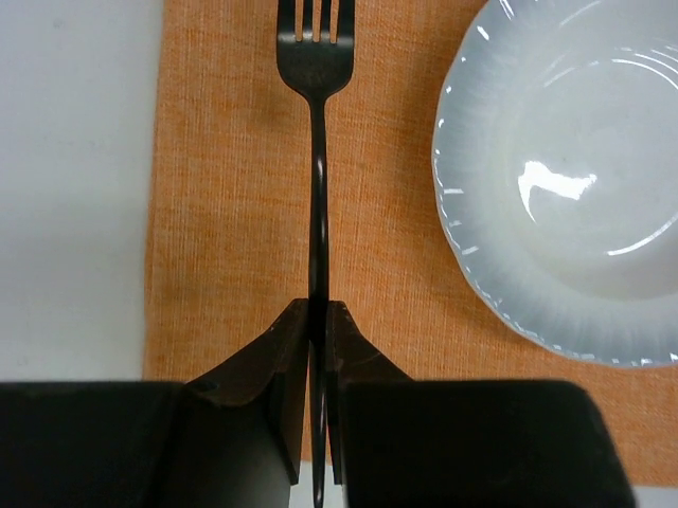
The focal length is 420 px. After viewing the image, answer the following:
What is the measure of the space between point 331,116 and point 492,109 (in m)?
0.071

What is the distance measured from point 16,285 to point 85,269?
36 millimetres

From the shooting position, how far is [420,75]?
0.193m

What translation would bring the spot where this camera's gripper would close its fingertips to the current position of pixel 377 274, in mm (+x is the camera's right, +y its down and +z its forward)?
(23, -9, 56)

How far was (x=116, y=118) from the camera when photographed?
196mm

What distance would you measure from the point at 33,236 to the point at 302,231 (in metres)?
0.134

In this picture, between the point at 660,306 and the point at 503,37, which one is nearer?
the point at 503,37

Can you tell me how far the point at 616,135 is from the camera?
0.191 meters

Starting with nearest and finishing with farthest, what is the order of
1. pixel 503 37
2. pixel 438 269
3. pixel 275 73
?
1. pixel 503 37
2. pixel 275 73
3. pixel 438 269

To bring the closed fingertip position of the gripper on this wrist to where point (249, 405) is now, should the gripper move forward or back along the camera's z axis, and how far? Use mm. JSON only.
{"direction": "back", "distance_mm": 100}

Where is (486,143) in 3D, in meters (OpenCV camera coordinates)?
(0.061, -0.049, 0.172)

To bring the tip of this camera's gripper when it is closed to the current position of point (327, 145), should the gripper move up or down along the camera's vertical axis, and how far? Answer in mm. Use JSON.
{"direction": "up", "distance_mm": 70}

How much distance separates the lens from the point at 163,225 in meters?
0.185

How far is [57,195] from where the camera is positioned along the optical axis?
0.659 feet

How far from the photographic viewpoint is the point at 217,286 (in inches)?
7.72

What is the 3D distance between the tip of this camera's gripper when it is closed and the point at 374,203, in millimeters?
70

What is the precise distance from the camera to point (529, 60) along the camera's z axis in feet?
0.559

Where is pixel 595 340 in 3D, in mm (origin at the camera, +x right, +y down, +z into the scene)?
(112, 35, 180)

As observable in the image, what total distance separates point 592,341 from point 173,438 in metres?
0.192

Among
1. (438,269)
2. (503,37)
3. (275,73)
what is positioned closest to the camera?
(503,37)

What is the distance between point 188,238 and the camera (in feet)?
0.619

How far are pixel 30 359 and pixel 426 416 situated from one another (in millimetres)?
250

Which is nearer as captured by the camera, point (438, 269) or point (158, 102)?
point (158, 102)

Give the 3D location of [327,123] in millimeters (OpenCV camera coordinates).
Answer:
(-7, -64, 193)

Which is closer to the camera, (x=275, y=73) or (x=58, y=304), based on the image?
(x=275, y=73)

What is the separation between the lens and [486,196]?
175 millimetres

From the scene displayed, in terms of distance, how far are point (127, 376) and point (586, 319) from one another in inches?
8.91
